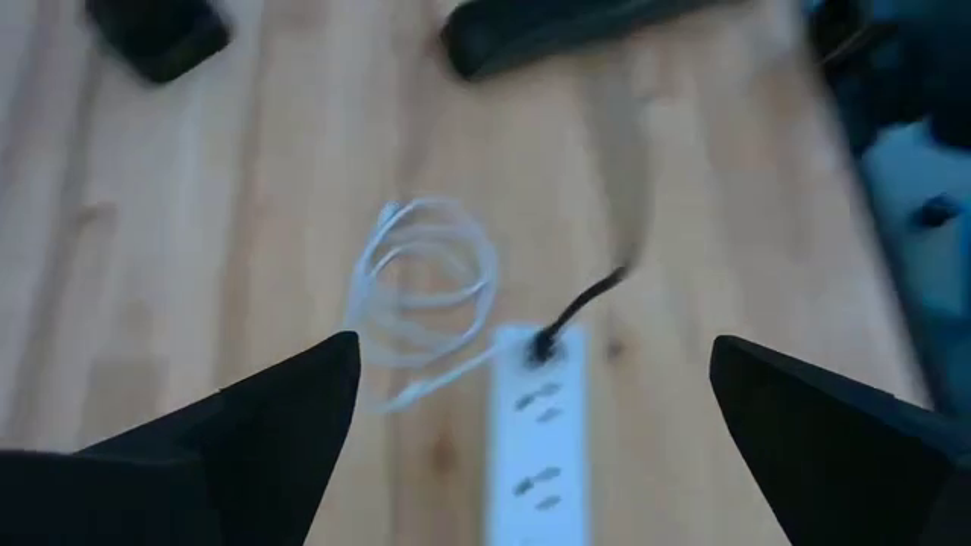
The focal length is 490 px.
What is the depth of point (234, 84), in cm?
36.7
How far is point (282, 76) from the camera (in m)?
0.370
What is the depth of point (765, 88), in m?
0.374
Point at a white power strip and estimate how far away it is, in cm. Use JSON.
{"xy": [537, 446], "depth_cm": 28.6}
